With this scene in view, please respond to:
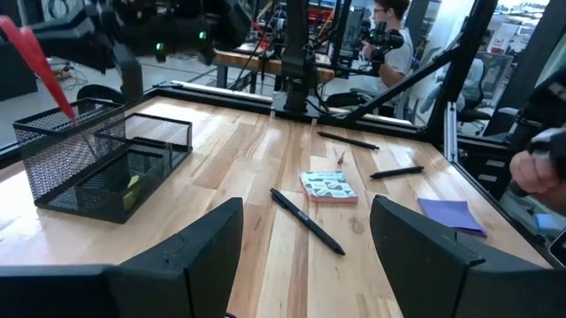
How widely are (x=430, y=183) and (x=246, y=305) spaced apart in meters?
0.39

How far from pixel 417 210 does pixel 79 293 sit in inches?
17.07

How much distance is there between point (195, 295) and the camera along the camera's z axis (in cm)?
6.1

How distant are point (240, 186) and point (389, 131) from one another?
434mm

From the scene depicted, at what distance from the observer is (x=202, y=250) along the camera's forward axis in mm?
65

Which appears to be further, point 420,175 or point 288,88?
point 288,88

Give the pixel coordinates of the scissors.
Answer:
(36, 61)

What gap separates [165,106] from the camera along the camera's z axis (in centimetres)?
65.6

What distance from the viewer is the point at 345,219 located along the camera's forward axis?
36.6cm

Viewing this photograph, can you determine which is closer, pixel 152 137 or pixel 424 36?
pixel 152 137

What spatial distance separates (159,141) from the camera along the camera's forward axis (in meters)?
0.46

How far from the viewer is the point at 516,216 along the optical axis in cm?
42.3

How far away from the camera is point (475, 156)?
2.187 feet

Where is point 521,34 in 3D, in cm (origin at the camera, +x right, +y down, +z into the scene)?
(253.8, -137.0, 304.2)

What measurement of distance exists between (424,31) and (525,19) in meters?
1.02

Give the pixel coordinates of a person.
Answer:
(401, 63)

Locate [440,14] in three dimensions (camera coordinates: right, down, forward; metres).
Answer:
(1.616, -1.524, 2.937)

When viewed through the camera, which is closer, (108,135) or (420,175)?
(108,135)

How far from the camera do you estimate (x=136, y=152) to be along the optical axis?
1.310 ft
